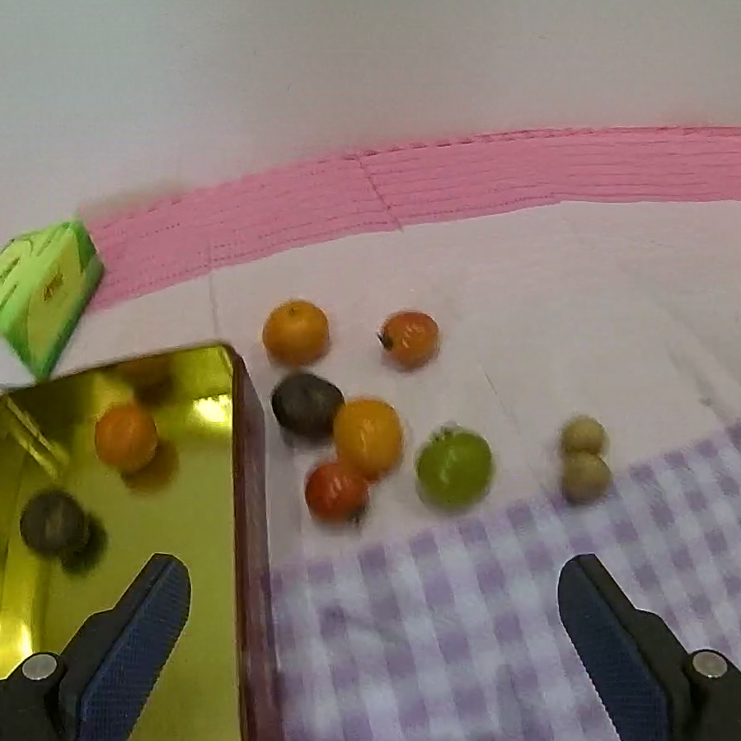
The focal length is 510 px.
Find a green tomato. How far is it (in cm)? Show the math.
Position in the image: (453, 466)
Endpoints: (454, 426), (454, 512)
Apparent span = 512 − 426 = 86 px
Physical span ≈ 4.1 cm
Depth = focal length × physical span / apparent span = 510 × 4.1 / 86 = 24.3 cm
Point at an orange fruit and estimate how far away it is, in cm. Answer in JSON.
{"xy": [126, 435], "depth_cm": 25.7}
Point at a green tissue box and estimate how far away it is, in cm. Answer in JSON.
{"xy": [23, 302], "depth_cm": 29.8}
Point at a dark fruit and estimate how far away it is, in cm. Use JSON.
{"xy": [53, 522], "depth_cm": 23.3}
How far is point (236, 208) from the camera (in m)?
0.431
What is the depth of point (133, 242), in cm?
42.1
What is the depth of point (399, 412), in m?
0.287
